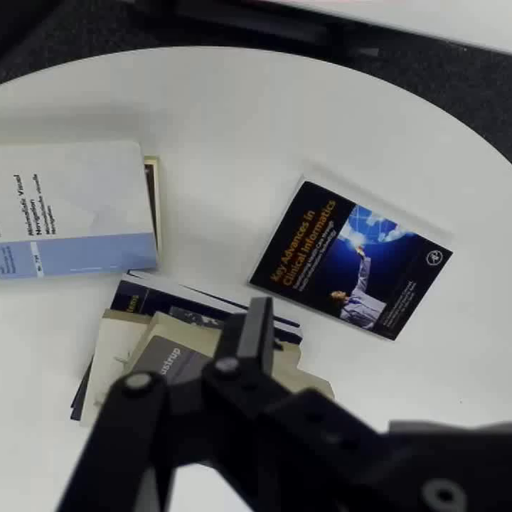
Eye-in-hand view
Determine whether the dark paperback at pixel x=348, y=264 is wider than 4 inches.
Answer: Yes
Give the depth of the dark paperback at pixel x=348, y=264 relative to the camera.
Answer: 63.4 centimetres
